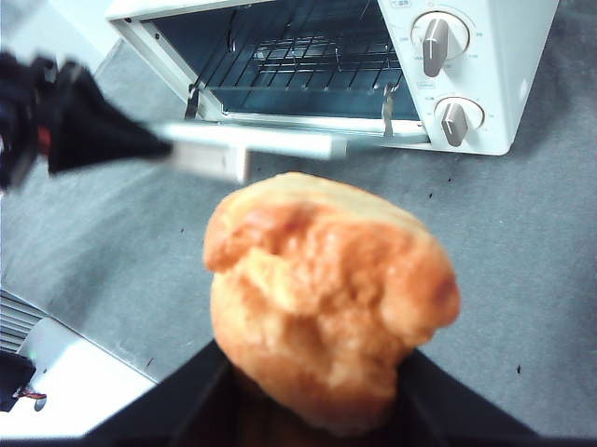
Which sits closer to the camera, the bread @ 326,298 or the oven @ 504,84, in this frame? The bread is in front.
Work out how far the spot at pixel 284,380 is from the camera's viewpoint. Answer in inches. It's 2.9in away.
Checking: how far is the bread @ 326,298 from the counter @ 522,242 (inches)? Around 12.1in, point to point.
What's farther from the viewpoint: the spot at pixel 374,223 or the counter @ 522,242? I'd go with the counter @ 522,242.
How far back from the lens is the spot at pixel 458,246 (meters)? Depth: 0.356m.
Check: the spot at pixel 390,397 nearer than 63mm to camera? No
